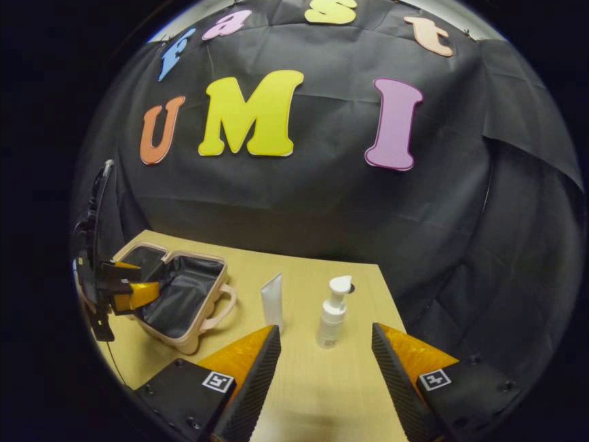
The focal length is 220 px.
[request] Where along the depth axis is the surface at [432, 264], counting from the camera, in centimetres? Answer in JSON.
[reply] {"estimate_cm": 78.9}
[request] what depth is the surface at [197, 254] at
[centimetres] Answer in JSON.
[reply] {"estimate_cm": 59.8}
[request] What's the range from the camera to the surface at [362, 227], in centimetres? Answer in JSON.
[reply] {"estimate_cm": 73.9}
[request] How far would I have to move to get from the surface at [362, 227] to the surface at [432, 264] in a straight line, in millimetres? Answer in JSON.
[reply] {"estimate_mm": 389}
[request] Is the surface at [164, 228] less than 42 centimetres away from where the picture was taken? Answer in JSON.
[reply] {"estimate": false}
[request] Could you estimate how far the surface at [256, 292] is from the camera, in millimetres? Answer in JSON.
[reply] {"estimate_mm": 585}
